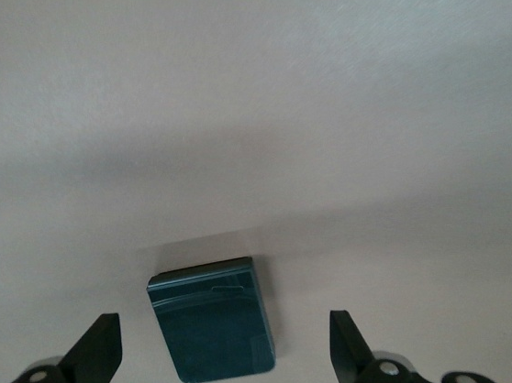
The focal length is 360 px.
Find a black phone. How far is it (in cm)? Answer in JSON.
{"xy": [213, 322], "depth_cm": 23.1}
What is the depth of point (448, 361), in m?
0.252
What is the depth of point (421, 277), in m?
0.235
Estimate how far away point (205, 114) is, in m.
0.212
